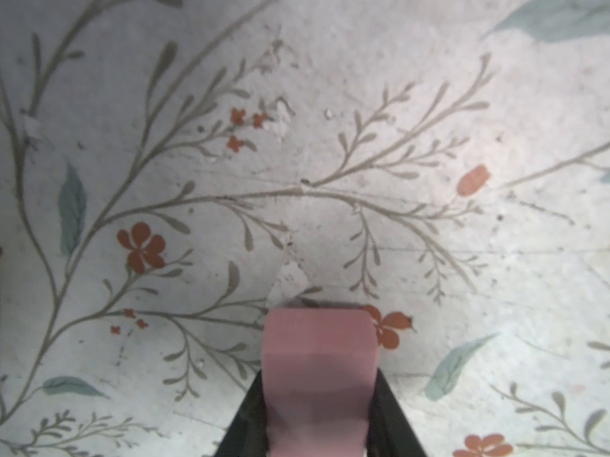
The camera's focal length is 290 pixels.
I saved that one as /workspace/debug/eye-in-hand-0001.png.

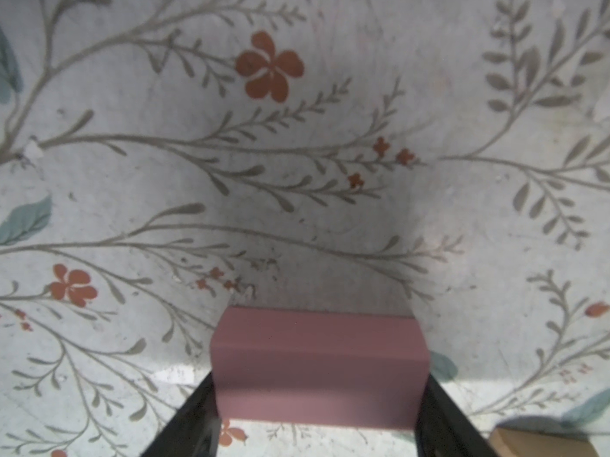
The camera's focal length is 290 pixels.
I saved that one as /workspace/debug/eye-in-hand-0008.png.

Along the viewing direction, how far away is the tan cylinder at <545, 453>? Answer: 9.9 cm
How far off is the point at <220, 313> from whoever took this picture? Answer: 9.6 cm
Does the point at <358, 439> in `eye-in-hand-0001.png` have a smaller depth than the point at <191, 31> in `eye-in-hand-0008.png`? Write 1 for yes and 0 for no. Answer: 0
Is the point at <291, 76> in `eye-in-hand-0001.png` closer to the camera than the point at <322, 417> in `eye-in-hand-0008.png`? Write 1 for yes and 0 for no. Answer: 1
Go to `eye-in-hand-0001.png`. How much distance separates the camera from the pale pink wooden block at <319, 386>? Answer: 7.9 cm
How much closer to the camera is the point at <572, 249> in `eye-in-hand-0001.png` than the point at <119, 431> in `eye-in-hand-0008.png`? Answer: 5.2 cm
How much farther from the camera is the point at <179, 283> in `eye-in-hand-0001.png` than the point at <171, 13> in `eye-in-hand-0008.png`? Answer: 2.9 cm
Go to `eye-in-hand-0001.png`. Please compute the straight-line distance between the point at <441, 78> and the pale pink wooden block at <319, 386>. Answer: 7.6 cm
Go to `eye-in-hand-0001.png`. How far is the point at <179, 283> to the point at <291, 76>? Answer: 6.6 cm
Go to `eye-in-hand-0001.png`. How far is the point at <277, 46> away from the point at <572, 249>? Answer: 8.8 cm
